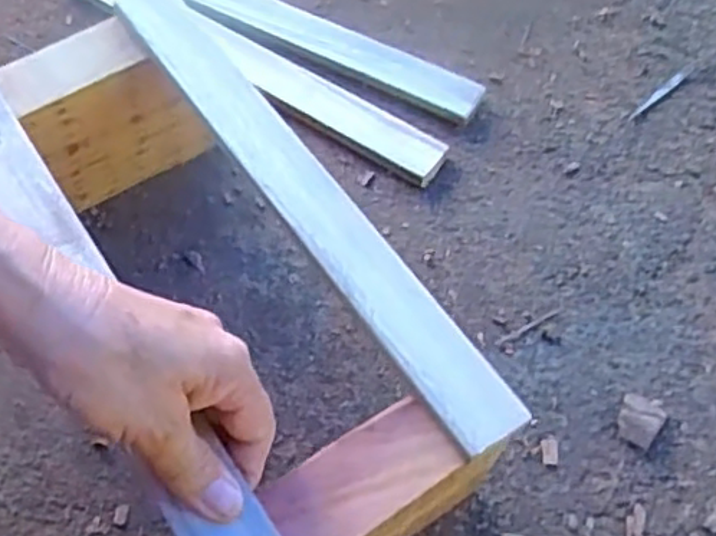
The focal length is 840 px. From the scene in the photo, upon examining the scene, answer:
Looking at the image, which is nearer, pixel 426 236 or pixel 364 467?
pixel 364 467

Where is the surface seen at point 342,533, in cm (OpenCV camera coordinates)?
(-0.6, 11.0, 34.9)

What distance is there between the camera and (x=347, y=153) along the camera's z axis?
582mm

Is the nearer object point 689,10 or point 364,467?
point 364,467

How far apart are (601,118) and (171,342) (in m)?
0.409

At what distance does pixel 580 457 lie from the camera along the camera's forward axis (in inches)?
18.93

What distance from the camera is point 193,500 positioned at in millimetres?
337

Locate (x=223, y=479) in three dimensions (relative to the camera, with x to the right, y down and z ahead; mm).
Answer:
(-55, 86, 339)

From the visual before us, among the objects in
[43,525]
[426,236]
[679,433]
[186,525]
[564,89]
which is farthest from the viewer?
[564,89]

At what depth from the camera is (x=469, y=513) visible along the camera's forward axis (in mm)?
462

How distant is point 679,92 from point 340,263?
348 millimetres

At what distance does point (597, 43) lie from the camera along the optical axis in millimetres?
646

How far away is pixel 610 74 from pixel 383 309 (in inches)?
13.27

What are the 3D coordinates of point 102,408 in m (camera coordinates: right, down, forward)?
(-0.092, 0.051, 0.298)

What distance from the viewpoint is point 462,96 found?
0.592m

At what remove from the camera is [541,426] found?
1.602 ft

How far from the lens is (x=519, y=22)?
2.118ft

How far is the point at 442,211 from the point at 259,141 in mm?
164

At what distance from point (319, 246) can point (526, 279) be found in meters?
0.181

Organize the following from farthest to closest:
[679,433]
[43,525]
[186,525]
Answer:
1. [679,433]
2. [43,525]
3. [186,525]

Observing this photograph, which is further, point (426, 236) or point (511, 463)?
point (426, 236)

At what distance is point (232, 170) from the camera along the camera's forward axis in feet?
1.877

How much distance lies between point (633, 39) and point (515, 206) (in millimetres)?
190
